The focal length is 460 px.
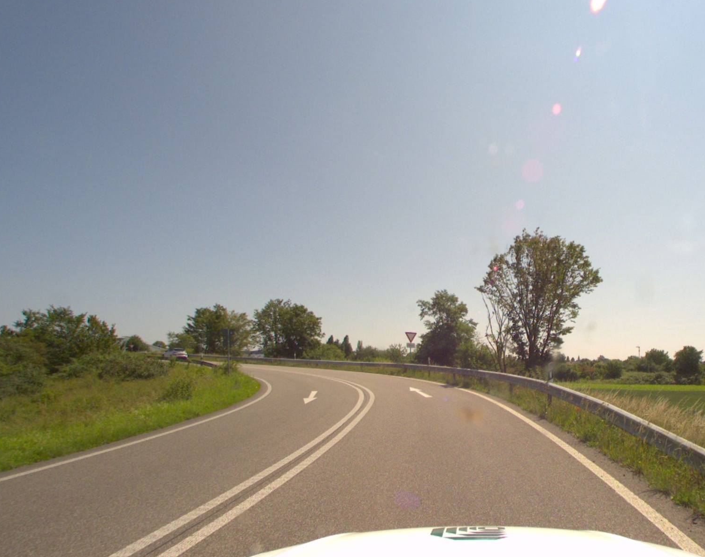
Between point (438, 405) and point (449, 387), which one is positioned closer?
point (438, 405)

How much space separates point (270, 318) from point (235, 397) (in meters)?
47.7

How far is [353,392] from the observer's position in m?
18.3

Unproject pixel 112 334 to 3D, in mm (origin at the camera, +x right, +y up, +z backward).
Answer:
(-23507, -6015, -53188)

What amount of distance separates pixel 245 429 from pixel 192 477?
157 inches

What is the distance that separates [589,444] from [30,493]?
7.45 meters

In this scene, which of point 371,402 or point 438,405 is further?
point 371,402

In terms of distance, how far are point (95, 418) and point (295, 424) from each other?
242 inches

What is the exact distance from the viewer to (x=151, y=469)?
708 centimetres

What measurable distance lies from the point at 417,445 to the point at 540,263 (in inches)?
707

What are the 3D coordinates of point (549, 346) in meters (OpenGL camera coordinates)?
(10.32, -3.33, -22.24)

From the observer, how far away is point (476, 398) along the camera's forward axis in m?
14.1

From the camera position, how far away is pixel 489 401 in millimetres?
13056

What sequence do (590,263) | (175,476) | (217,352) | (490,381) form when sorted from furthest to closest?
(217,352)
(590,263)
(490,381)
(175,476)

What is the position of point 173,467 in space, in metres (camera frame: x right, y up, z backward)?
(-2.50, -2.69, -6.99)

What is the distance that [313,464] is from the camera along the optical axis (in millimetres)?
6424

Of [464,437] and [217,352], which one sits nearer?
[464,437]

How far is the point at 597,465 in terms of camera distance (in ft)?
16.8

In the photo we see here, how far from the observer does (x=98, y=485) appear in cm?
631

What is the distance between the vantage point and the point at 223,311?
75.9 metres

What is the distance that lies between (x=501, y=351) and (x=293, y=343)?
34.9 meters

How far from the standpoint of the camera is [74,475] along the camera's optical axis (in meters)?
7.13

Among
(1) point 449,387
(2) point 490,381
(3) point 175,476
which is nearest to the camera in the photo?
(3) point 175,476
